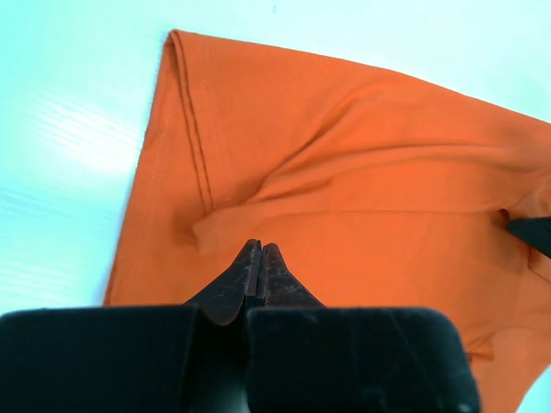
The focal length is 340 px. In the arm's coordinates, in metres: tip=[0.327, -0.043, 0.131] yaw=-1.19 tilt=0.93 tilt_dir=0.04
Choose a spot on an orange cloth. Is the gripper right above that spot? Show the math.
Orange cloth: pixel (385, 180)
Where the gripper would land: (210, 228)
Gap right in the image ≈ 0.169 m
Gap up in the image ≈ 0.039 m
Image right, in the arm's axes = (cos(yaw), sin(yaw)) = (cos(-1.19), sin(-1.19)) = (0.372, -0.928)
Image up, in the arm's axes = (-sin(yaw), cos(yaw)) = (0.928, 0.372)
Move = gap right × image right + gap up × image up = 0.169 × (0.372, -0.928) + 0.039 × (0.928, 0.372) = (0.099, -0.142) m
New position = tip + move = (0.327, -0.043) + (0.099, -0.142) = (0.426, -0.185) m
Length of the move = √(0.099² + (-0.142)²) = 0.173 m
Lined up (within 0.02 m)? 0.173 ≥ 0.02, so no
